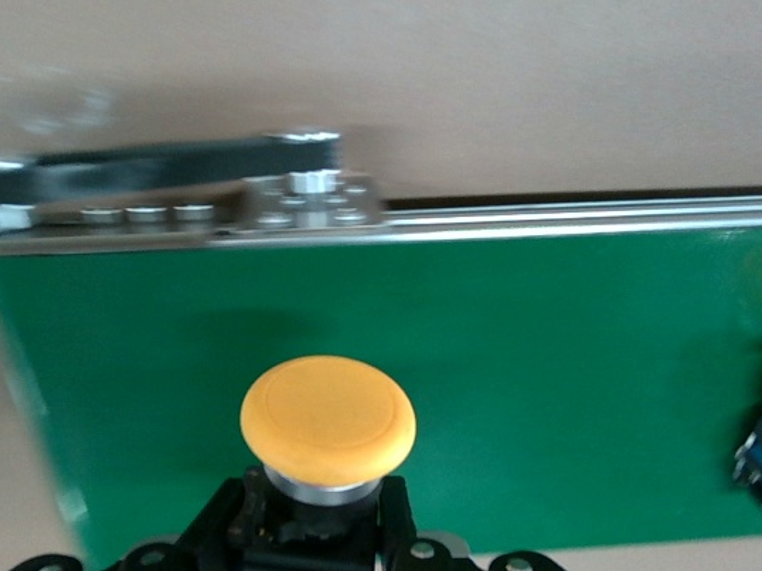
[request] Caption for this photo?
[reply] A round yellow-orange disc on a black mount above a green surface edged by a silver rail.
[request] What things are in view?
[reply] A yellow-orange round disc on a black mount, a green surface, a silver rail, a dark bar and some bolts are in view.
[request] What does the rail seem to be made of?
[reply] Shiny silver metal
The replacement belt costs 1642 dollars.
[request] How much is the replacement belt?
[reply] The replacement belt costs 1642 dollars.
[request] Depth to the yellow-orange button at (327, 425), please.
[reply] The depth at the yellow-orange button at (327, 425) is 11.9 centimetres.
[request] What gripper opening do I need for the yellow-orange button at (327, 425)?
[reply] The yellow-orange button at (327, 425) is roughly 3.6 centimetres across.
